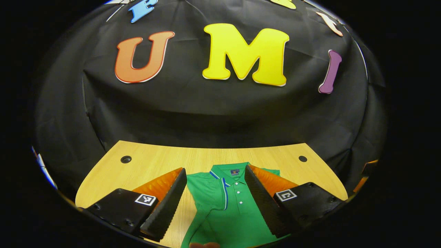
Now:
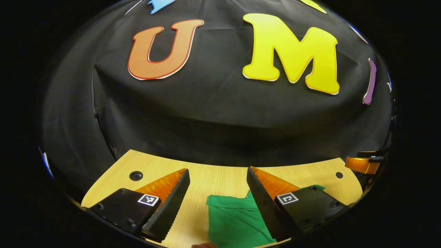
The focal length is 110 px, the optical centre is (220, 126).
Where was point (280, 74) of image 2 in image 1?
[231, 74]
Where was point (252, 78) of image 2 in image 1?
[209, 78]
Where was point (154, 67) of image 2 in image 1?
[137, 73]
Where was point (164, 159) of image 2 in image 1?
[148, 145]
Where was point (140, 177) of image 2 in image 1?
[129, 161]
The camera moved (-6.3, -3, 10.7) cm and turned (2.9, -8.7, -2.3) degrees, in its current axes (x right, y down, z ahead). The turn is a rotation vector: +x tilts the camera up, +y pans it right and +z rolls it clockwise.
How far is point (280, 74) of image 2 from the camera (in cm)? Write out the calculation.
In image 1: (231, 74)
Lens distortion: too large to triangulate
Estimated depth ≈ 25.5 cm
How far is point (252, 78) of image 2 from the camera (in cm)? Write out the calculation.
In image 1: (209, 78)
Lens distortion: too large to triangulate
Estimated depth ≈ 26.8 cm
